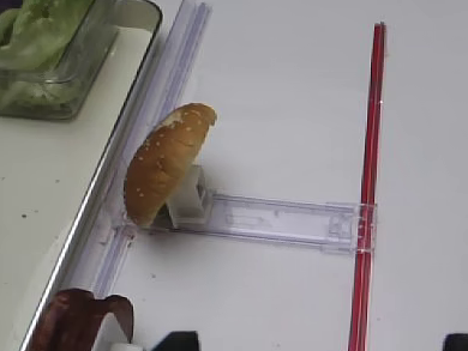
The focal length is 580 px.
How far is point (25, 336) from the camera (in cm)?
34.5
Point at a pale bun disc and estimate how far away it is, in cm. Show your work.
Location: (160, 163)
Opposite edges: (128, 216), (196, 103)
Size in pixels = sqrt((196 - 128)**2 + (216 - 103)**2) = 132 px
Physical size ~ 8.1 cm
Depth = focal length * physical size / size in pixels = 580 * 8.1 / 132 = 35.6 cm
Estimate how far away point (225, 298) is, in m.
0.371
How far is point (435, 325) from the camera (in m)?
0.366
